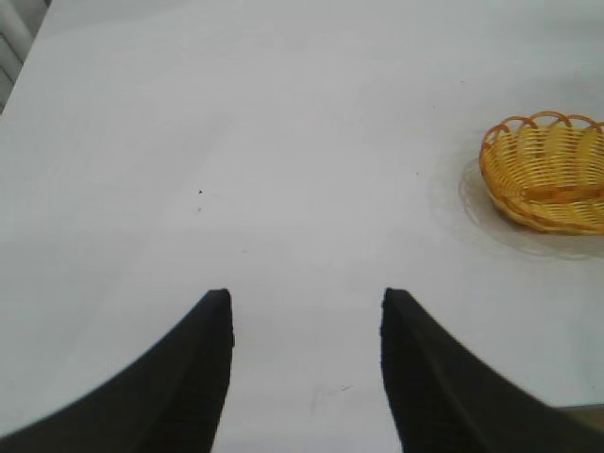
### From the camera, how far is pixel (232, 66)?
~538 millimeters

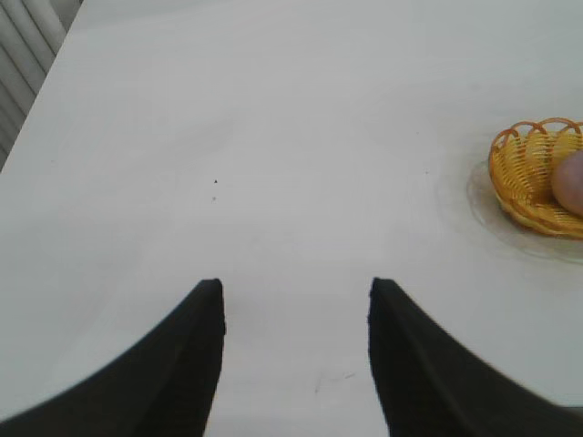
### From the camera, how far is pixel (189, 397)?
~90 millimeters

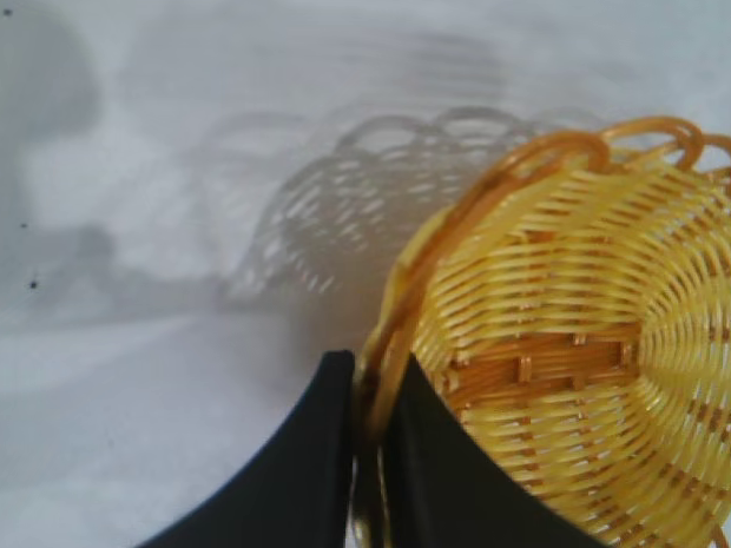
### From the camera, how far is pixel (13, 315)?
~138 millimeters

